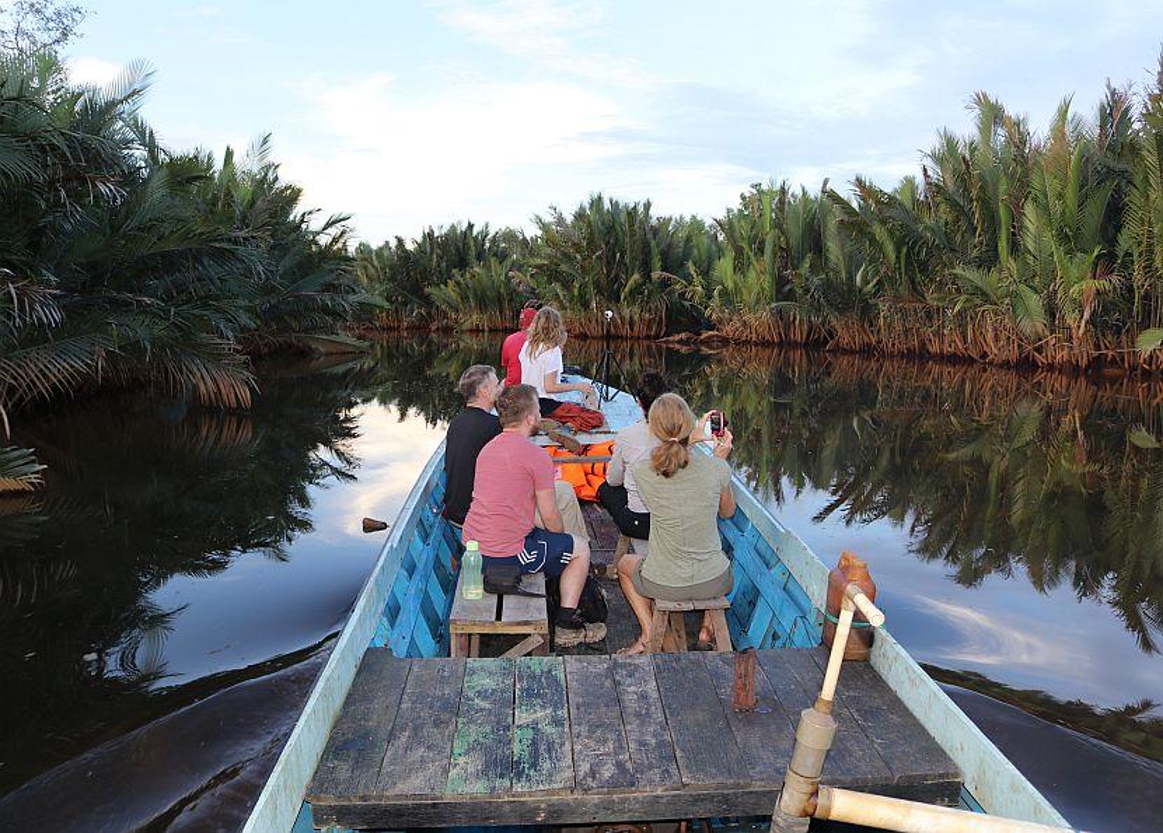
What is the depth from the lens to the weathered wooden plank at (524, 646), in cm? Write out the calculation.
Edges: (500, 655), (548, 648)
Actual size across the view: about 23.0 cm
Size in pixels = sqrt((548 - 500)^2 + (655 - 648)^2) = 49 px
Focal length: about 850 px
Distance = focal length * actual size / size in pixels = 850 * 23.0 / 49 = 399.0 cm
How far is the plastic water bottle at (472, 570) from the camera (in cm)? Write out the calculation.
Edges: (472, 540), (472, 600)
Actual size across the view: about 29.4 cm
Size in pixels = 600 - 540 = 60 px
Distance = focal length * actual size / size in pixels = 850 * 29.4 / 60 = 416.5 cm
